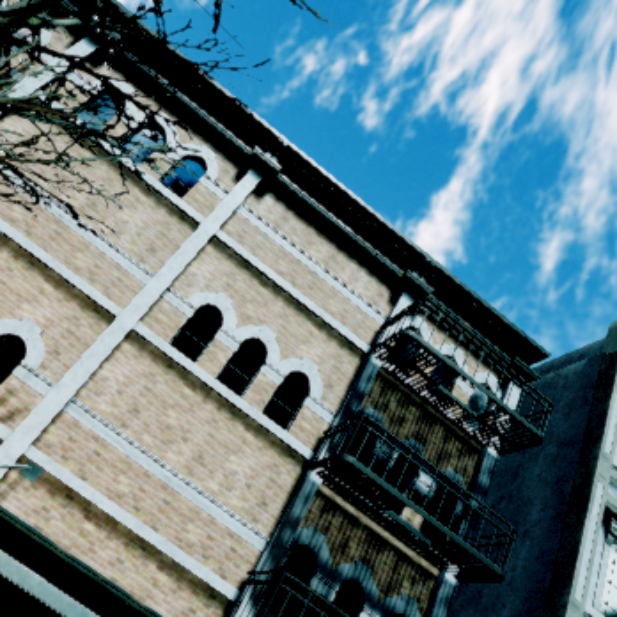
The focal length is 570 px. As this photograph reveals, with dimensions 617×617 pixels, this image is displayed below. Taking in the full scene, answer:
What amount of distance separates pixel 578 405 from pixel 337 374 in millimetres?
5973

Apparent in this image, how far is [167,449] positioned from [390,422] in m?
4.25

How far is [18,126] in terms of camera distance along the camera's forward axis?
9.73 metres

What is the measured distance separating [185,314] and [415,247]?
5.29 m

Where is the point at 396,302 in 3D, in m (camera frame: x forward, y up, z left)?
(11.89, 0.08, -1.77)

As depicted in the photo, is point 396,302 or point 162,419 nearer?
point 162,419

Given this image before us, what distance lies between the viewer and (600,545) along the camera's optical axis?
10462 millimetres

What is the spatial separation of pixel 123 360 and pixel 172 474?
6.41 feet

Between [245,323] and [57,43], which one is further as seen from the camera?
[57,43]

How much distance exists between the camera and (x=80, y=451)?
7.99 meters

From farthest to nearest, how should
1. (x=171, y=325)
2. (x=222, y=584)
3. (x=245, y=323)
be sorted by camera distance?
1. (x=245, y=323)
2. (x=171, y=325)
3. (x=222, y=584)

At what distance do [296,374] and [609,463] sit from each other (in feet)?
20.7

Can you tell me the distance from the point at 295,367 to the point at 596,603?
21.6 ft

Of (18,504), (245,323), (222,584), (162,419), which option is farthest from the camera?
(245,323)

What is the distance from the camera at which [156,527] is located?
8023mm

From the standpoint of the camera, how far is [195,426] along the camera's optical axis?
29.3ft

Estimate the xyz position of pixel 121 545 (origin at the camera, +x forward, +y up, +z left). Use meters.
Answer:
(7.72, -3.36, 2.66)

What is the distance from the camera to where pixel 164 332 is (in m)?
9.35

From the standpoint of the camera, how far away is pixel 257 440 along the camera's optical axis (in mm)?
9295

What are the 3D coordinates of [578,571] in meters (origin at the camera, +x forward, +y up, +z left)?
(9.74, -4.53, -4.58)

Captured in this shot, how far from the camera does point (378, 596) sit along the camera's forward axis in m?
9.10

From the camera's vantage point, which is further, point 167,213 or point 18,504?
point 167,213

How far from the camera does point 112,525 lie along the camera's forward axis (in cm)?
777
